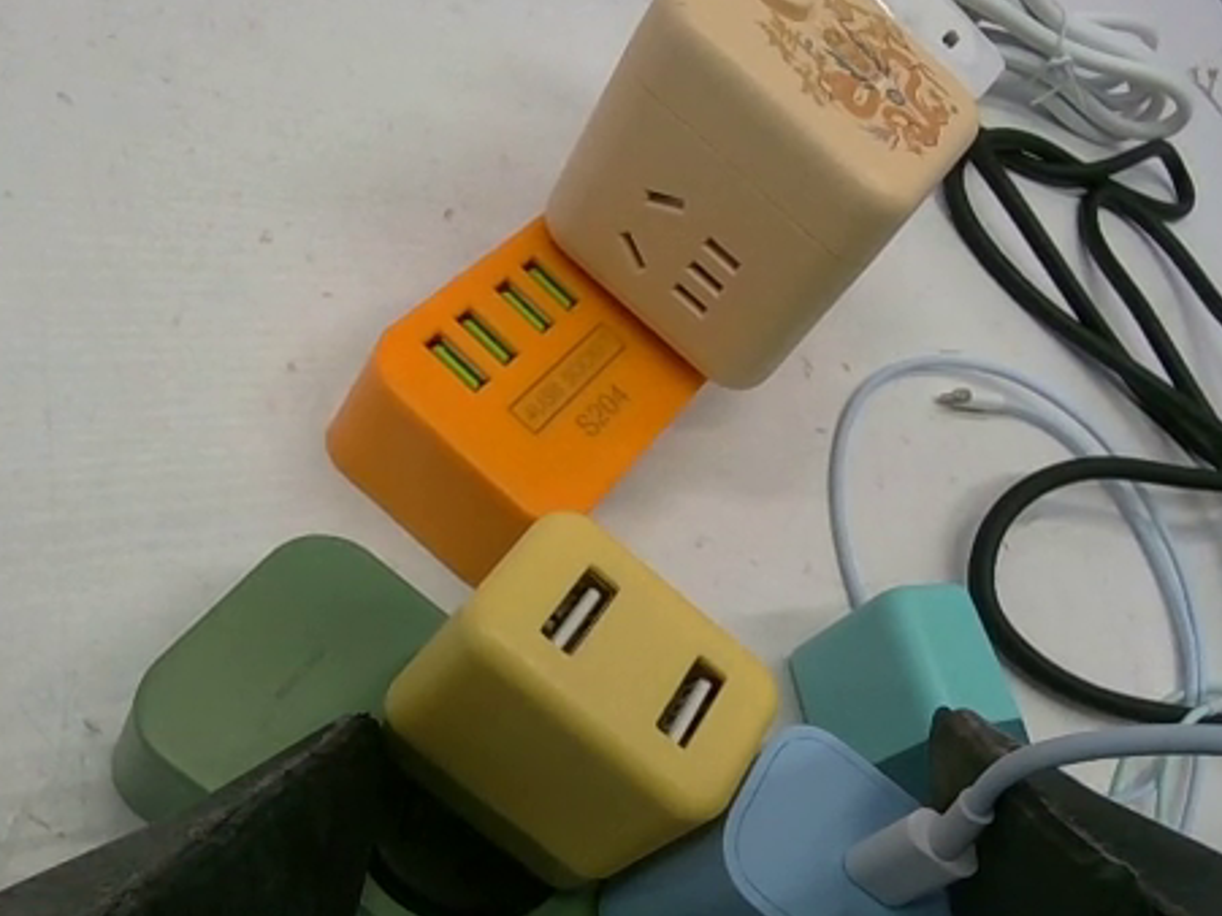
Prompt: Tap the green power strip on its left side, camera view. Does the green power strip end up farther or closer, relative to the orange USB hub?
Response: Closer

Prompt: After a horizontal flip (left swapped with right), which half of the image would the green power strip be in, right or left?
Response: Right

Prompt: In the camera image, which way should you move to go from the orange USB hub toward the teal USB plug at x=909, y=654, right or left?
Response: Right

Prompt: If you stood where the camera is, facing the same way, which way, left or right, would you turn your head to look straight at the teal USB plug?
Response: Right

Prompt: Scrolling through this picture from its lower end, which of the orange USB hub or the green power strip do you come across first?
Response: The green power strip

